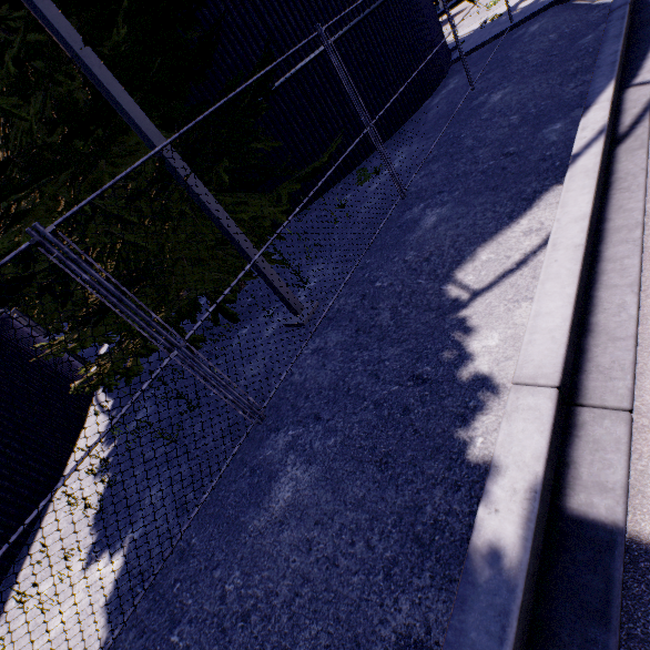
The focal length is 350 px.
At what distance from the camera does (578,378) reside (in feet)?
9.23

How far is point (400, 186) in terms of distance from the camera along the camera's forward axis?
705 cm

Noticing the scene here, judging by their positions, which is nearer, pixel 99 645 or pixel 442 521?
pixel 442 521

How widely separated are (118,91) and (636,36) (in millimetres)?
8744

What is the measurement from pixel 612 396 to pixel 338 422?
2.45 meters

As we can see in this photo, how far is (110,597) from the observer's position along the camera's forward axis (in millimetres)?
4016

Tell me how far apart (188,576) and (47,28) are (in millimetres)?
5943

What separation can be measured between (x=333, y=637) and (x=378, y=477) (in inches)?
48.8

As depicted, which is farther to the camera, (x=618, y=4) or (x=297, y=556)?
(x=618, y=4)

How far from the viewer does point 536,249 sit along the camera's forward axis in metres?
4.50

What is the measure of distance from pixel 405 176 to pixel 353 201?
4.66 feet

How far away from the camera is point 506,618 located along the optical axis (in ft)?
6.31

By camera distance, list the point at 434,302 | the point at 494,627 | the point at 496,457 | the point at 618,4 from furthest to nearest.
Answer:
the point at 618,4
the point at 434,302
the point at 496,457
the point at 494,627

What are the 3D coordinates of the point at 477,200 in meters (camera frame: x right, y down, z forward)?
(2.43, -1.98, 5.63)

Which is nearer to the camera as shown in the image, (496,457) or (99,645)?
(496,457)

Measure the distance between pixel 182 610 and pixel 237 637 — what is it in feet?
2.53

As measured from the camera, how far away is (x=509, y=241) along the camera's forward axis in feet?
15.9

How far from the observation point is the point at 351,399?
413 cm

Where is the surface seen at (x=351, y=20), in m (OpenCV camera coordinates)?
(0.71, -8.22, 9.65)

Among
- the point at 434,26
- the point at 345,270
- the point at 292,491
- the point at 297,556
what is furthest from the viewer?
the point at 434,26

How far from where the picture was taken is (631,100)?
510cm

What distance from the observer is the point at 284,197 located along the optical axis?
6618 millimetres

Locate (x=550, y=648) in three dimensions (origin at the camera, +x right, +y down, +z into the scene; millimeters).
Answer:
(1230, 1759, 1905)
